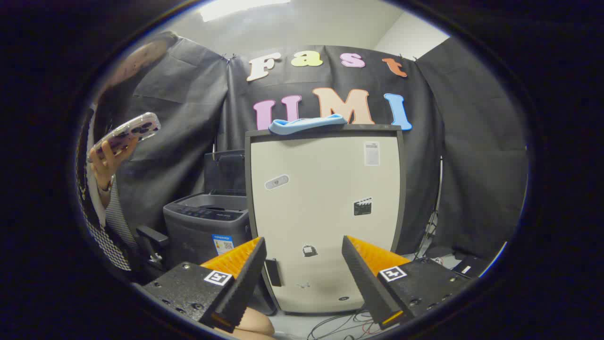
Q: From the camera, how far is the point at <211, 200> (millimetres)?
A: Around 550 mm.
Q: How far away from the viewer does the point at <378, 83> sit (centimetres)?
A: The depth is 73.4 cm.
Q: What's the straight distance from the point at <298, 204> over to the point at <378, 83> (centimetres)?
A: Around 98.3 cm.
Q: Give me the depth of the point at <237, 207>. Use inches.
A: 21.1 in.
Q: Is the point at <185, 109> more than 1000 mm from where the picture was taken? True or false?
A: false
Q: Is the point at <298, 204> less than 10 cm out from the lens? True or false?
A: false
